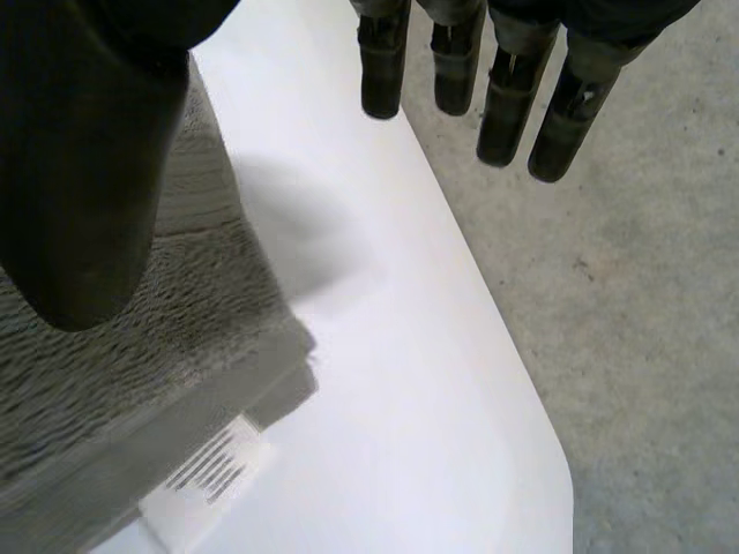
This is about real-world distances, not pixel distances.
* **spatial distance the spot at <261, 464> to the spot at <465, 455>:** 0.192 metres
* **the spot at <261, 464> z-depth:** 0.177 metres
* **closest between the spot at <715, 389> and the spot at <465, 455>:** The spot at <465, 455>
